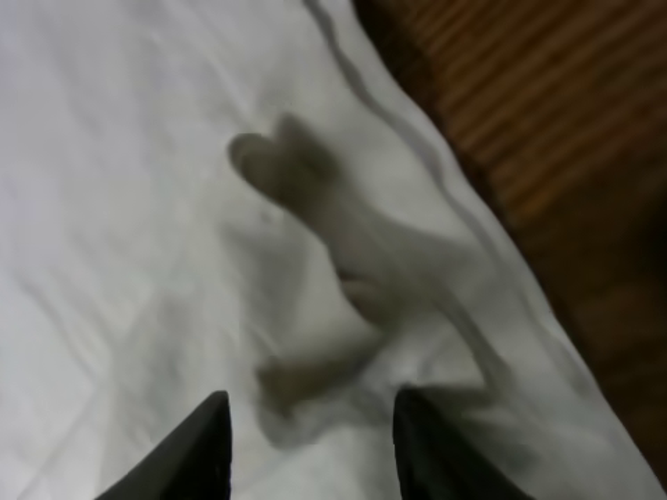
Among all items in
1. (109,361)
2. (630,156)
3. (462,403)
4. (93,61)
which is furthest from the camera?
(109,361)

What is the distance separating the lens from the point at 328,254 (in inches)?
3.87

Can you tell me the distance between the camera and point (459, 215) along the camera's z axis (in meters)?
0.08

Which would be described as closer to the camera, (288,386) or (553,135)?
(553,135)

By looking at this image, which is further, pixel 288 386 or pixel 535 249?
pixel 288 386

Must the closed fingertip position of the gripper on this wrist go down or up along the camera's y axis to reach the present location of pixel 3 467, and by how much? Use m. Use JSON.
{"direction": "down", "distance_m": 0.070}

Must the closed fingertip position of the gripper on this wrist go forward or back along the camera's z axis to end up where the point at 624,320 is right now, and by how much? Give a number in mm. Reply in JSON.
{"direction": "back", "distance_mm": 19}

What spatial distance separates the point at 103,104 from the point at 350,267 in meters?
0.08

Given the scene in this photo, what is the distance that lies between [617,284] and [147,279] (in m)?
0.12

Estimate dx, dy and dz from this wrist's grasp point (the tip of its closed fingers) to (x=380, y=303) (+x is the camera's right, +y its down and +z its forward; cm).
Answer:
(1.2, -2.3, 0.0)

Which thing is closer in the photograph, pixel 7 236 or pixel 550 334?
pixel 550 334

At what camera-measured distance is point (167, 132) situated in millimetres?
113

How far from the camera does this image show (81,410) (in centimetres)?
16.5

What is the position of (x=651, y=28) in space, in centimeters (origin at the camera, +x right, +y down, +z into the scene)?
(4.6, -3.2, 6.6)

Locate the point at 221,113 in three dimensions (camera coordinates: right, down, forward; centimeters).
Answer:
(-2.6, -3.2, 10.4)

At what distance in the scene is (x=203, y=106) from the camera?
0.11 metres

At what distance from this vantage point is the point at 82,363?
0.515ft

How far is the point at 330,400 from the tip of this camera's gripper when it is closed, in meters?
0.01

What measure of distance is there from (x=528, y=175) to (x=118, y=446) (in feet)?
0.53

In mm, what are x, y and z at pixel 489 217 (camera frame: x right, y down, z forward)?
(28, -6, 82)

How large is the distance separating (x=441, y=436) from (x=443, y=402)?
0.076ft

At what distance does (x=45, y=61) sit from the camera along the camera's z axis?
129mm

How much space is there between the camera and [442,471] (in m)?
0.07

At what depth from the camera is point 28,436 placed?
19.1 cm

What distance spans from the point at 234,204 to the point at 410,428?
0.06 m

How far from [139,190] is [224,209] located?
32 millimetres

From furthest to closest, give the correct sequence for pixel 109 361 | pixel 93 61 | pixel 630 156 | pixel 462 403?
1. pixel 109 361
2. pixel 93 61
3. pixel 462 403
4. pixel 630 156
